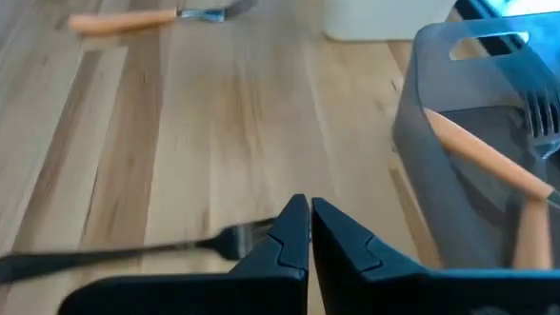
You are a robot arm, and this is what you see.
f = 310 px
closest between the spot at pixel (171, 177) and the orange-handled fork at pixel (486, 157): orange-handled fork at pixel (486, 157)
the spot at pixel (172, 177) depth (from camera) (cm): 23.7
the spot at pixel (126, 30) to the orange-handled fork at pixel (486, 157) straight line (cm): 36.3
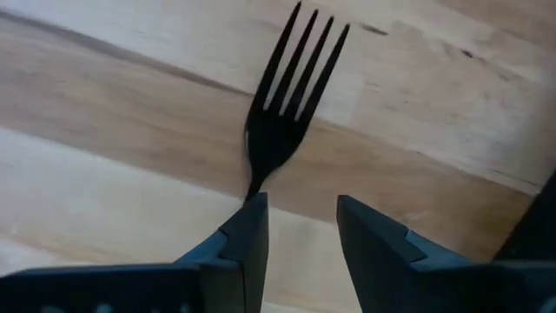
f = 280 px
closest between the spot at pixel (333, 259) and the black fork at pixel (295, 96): black fork at pixel (295, 96)
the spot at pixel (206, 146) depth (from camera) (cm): 11.7
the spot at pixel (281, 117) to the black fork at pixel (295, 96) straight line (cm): 1.0
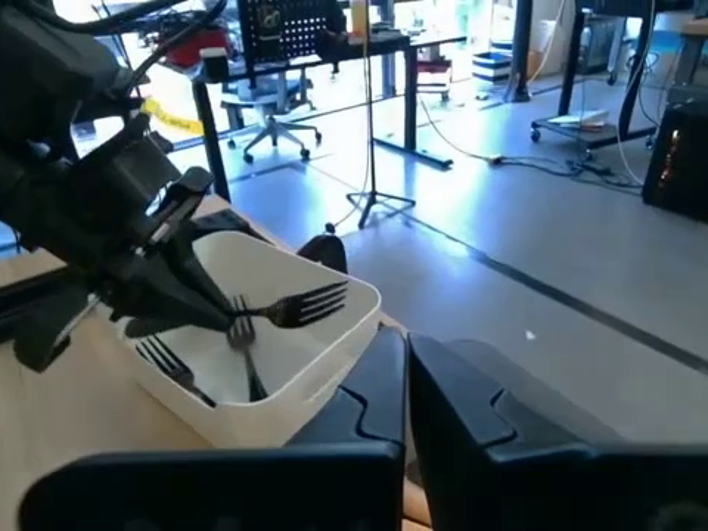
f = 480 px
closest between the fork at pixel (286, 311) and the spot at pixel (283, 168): fork at pixel (286, 311)
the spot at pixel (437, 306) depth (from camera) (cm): 182.4
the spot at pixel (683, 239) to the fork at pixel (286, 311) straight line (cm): 238.3
